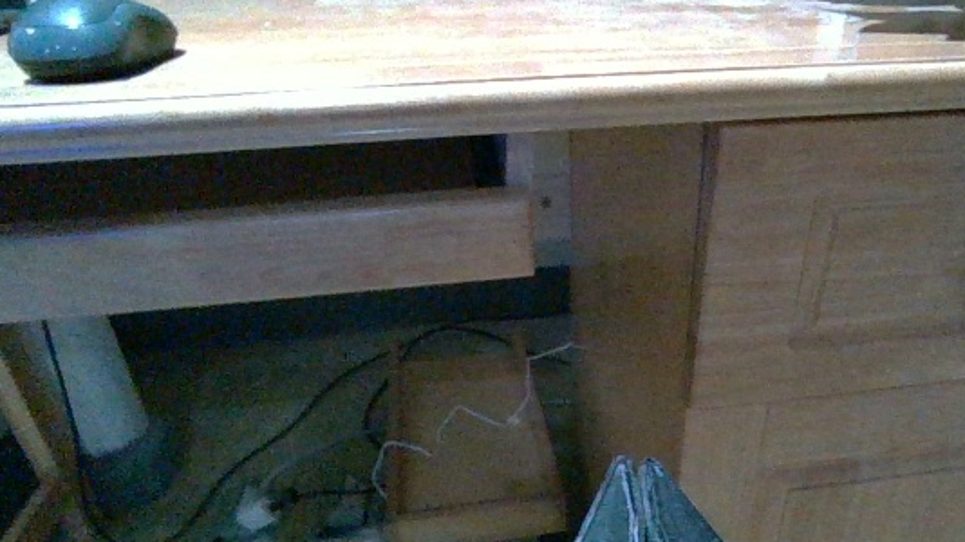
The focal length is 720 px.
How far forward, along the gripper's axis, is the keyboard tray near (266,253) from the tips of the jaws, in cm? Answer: 26.1
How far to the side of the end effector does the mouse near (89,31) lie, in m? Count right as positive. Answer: -0.248
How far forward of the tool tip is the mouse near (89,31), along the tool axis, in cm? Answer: 30.2
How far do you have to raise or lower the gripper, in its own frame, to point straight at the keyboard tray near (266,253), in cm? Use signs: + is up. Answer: -8.3
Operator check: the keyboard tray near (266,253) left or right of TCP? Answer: left
